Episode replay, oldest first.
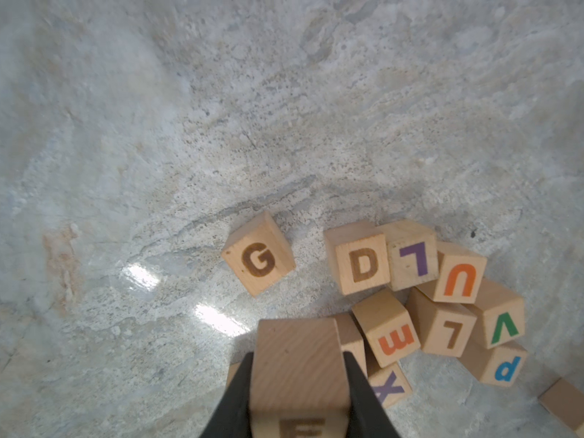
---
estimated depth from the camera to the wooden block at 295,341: 8.0 cm
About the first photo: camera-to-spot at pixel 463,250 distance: 15.2 cm
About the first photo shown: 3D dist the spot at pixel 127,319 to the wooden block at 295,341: 13.9 cm
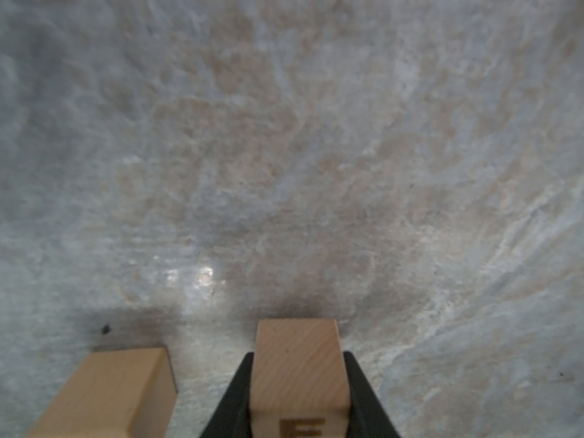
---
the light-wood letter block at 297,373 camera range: 7.6 cm
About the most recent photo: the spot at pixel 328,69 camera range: 6.9 cm
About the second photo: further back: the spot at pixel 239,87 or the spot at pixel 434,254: The spot at pixel 434,254
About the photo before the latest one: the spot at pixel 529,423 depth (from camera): 22.5 cm
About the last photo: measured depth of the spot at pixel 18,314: 9.0 cm
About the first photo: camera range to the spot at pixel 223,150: 14.7 cm
